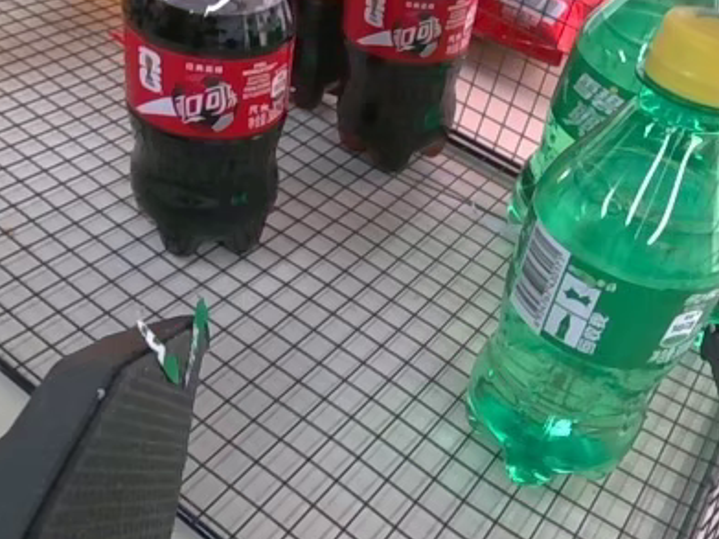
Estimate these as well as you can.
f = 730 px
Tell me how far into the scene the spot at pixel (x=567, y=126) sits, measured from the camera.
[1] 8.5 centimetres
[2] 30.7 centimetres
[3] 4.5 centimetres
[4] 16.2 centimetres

2

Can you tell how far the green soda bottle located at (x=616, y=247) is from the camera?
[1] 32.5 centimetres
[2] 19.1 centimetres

2

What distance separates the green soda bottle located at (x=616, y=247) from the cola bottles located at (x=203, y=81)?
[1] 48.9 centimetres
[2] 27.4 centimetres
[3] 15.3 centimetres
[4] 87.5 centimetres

3

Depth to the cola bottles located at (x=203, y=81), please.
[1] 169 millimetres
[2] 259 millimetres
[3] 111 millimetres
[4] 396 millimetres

2

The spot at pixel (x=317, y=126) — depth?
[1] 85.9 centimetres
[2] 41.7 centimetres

2

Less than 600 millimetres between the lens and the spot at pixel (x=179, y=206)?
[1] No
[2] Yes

2

